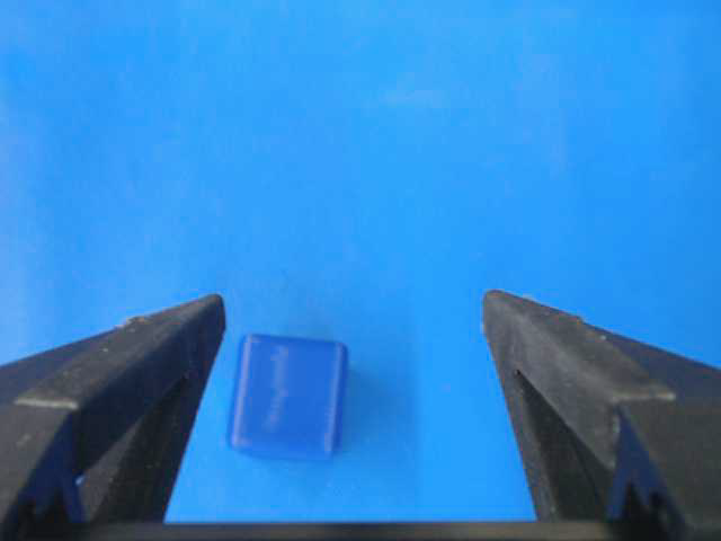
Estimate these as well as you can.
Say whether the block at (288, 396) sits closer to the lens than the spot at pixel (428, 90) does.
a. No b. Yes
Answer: b
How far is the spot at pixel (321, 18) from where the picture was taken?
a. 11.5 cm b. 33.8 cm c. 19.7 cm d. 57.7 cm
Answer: b
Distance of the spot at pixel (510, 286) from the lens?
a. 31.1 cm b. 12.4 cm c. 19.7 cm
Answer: a
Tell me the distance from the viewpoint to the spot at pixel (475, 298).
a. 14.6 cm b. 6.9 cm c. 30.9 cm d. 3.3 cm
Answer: c
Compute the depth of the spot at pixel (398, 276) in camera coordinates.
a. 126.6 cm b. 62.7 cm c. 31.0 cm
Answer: c
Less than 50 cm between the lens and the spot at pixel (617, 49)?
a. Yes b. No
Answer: a
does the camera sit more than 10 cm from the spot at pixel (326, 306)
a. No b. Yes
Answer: b
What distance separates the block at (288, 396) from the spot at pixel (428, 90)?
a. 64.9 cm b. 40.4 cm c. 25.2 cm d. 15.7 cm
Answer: d
